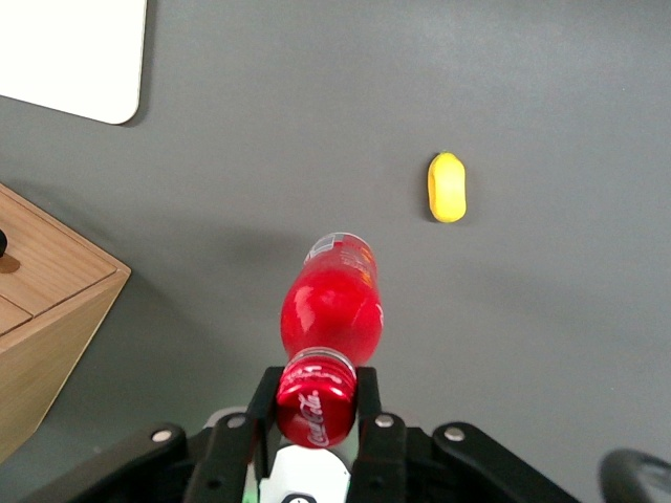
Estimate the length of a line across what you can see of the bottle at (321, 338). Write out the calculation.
True size ≈ 4.3 cm
Edges: (280, 326), (372, 353)
Size in pixels = √((372 − 280)² + (353 − 326)²) = 96 px
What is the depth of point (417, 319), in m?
0.581
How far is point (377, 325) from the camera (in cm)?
18.1
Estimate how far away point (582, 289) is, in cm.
55.6
